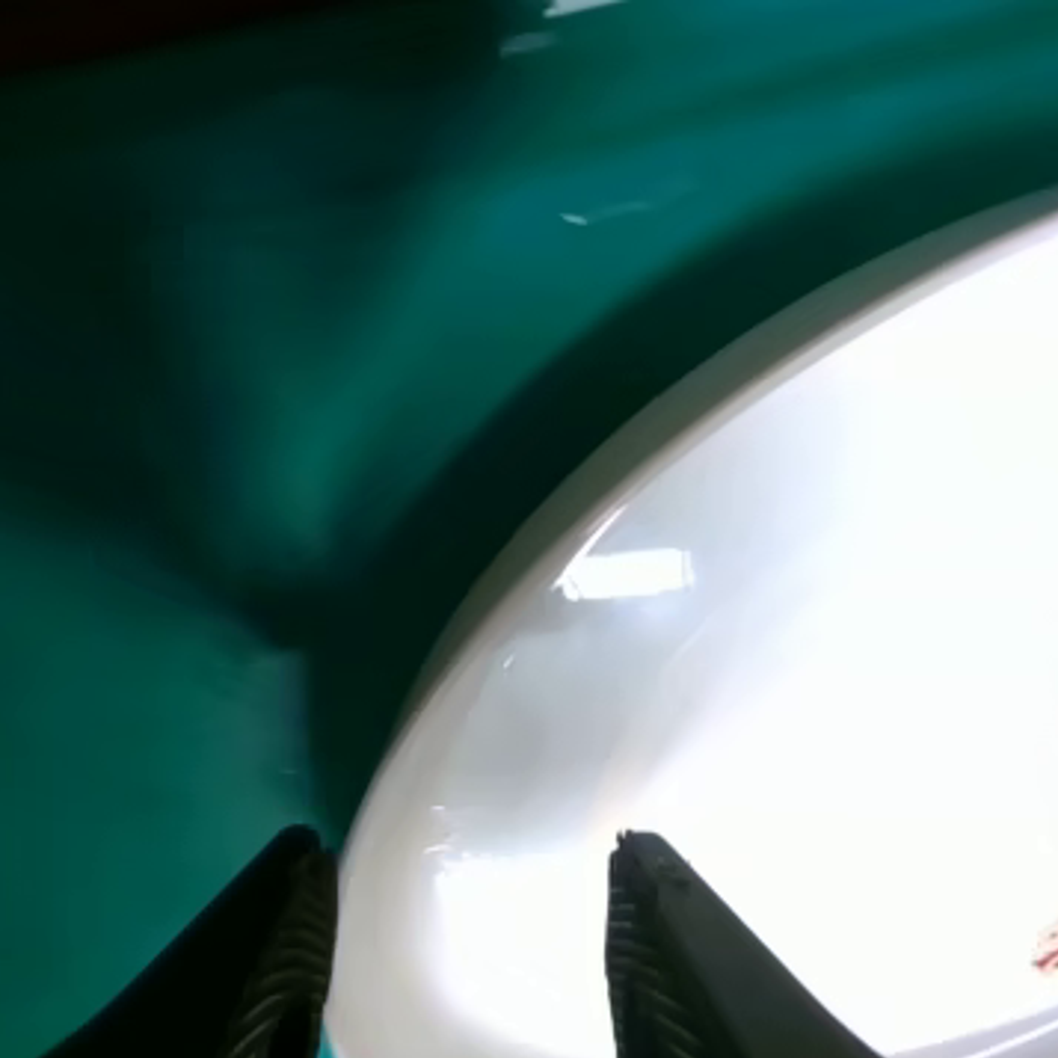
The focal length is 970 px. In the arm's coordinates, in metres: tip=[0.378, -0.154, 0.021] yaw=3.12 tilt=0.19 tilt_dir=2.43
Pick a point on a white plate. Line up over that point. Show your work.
White plate: pixel (985, 558)
Going straight down, the gripper lands at: (441, 729)
Error right in the image ≈ 0.067 m
Error up in the image ≈ 0.015 m
Image right, in the arm's axes = (cos(yaw), sin(yaw)) = (cos(3.12), sin(3.12)) = (-1.000, 0.022)
Image up, in the arm's axes = (-sin(yaw), cos(yaw)) = (-0.022, -1.000)
Move = error right * image right + error up * image up = 0.067 * (-1.000, 0.022) + 0.015 * (-0.022, -1.000) = (-0.067, -0.014) m
Goal = tip + move = (0.378, -0.154) + (-0.067, -0.014) = (0.311, -0.168) m
Length of the move = sqrt((-0.067)^2 + (-0.014)^2) = 0.068 m
Lined up already (within 0.02 m)? 0.068 >= 0.02, so no
